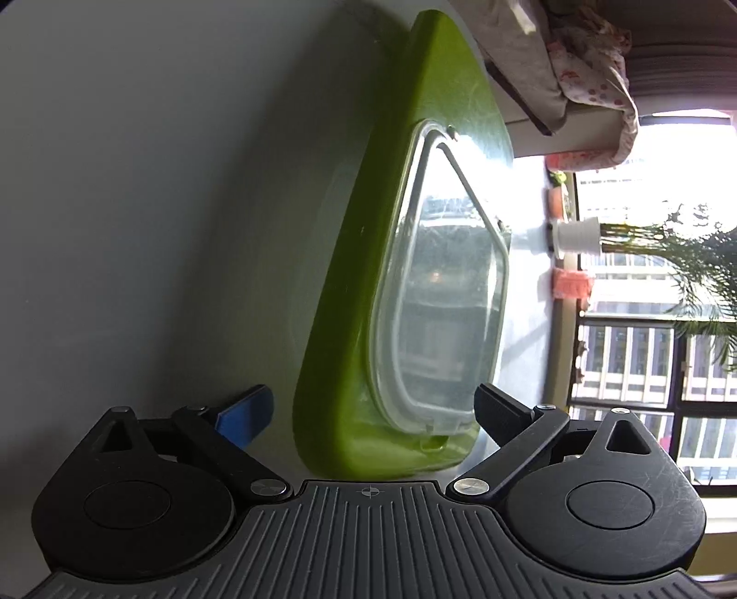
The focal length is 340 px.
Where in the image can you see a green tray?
[369,286]

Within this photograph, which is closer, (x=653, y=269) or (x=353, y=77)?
(x=353, y=77)

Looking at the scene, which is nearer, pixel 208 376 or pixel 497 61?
pixel 208 376

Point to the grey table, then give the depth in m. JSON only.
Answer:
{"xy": [161, 208], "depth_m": 0.113}

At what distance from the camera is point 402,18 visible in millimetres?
228

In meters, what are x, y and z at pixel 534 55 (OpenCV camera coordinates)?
(0.449, -0.681, 0.665)

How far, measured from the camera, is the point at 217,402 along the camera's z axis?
0.136 meters

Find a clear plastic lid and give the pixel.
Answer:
[442,295]

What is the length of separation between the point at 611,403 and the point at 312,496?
285.8 cm

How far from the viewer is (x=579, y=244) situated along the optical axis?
220.9cm

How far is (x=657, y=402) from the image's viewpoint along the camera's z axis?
1.844m

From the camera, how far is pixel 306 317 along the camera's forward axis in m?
0.173

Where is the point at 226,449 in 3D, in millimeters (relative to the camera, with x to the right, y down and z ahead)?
(-35, 35, 76)

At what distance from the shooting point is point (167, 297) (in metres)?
0.118

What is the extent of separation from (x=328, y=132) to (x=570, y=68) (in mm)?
1054

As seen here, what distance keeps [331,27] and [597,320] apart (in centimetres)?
280.8

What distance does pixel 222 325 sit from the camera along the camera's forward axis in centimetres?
13.7

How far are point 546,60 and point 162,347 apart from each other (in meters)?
1.076

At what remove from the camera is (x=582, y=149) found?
1.013m
